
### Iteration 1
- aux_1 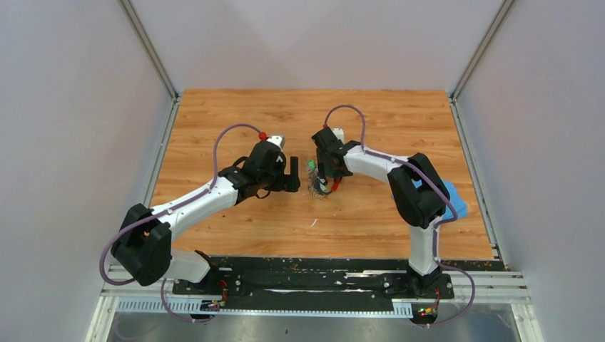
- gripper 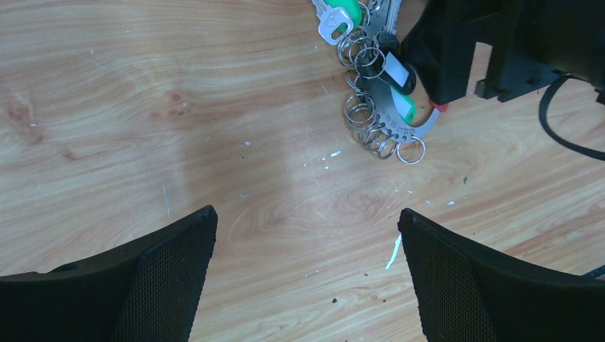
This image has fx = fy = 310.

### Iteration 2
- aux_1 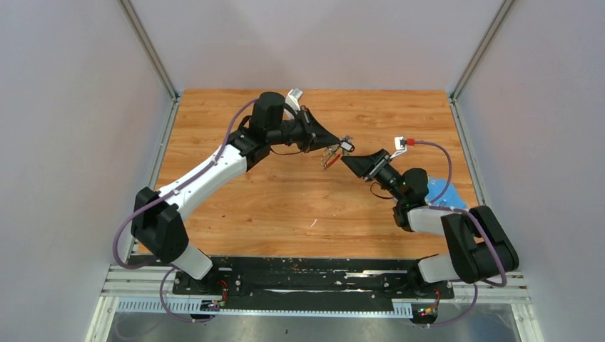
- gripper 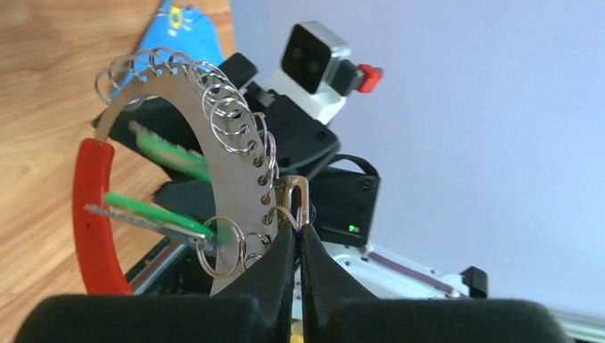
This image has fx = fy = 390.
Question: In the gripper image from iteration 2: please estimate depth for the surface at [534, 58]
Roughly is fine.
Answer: 56 centimeters

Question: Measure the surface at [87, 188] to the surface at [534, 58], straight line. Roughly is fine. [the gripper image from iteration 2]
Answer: 61 centimeters

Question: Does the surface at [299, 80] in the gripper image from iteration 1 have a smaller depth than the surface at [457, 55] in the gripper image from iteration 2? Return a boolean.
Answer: true

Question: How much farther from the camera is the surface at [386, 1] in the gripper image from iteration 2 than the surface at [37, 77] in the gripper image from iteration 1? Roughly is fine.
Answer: 41 centimeters

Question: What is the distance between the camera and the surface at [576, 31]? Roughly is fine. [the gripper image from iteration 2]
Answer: 53 centimeters

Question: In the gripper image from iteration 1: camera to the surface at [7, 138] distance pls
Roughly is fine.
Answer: 19 centimeters

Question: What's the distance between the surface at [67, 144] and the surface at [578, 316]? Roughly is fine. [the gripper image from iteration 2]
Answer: 90 centimeters

